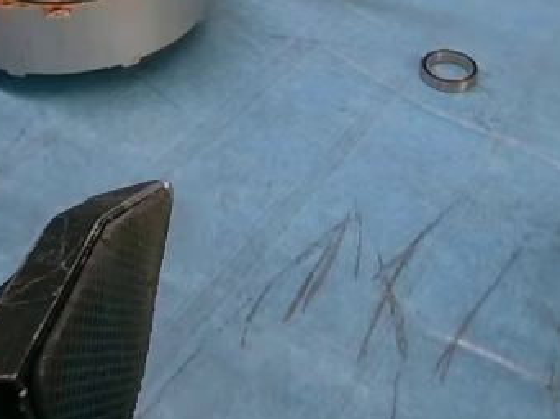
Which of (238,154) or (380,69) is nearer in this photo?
(238,154)

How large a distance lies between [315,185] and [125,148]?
2.34 inches

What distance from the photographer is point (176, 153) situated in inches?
7.79

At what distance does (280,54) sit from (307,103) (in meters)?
0.029

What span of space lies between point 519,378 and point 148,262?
0.095m

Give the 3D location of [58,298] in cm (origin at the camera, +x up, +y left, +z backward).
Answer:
(-0.9, 2.3, -7.0)

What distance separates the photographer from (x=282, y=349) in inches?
6.03

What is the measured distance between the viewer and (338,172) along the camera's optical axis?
192 millimetres

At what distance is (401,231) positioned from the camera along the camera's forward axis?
0.177 m

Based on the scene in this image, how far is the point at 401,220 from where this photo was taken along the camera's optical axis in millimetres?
180

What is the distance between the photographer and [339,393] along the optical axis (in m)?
0.146

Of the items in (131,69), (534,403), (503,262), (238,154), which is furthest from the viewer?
(131,69)

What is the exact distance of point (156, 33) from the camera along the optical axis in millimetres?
215

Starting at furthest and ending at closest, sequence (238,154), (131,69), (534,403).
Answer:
1. (131,69)
2. (238,154)
3. (534,403)

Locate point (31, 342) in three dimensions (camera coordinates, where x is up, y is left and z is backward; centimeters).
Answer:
(-1.3, 2.4, -6.5)

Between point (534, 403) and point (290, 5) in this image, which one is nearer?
point (534, 403)

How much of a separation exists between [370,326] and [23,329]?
0.338 feet

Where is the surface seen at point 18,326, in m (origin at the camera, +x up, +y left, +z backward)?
(-0.012, 0.026, -0.067)

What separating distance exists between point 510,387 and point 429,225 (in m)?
0.049

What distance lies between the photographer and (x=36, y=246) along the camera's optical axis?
0.079 meters

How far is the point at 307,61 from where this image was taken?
0.229 metres

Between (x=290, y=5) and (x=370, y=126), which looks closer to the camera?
(x=370, y=126)

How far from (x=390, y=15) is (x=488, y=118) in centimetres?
6.8
